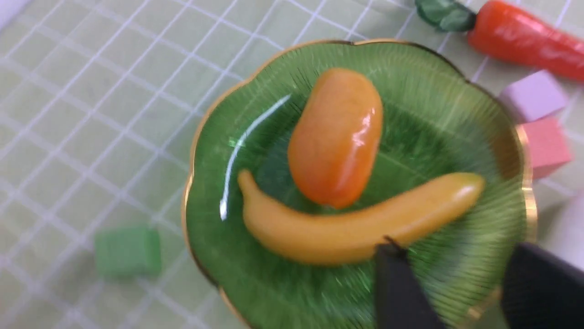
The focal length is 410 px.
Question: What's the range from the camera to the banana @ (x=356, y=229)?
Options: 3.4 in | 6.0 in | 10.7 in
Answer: 10.7 in

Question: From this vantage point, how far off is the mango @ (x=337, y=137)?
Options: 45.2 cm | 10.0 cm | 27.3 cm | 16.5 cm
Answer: 27.3 cm

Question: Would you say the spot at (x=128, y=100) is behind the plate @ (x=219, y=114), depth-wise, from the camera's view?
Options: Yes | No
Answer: Yes

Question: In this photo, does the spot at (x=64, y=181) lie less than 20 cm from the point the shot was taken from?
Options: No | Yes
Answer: No

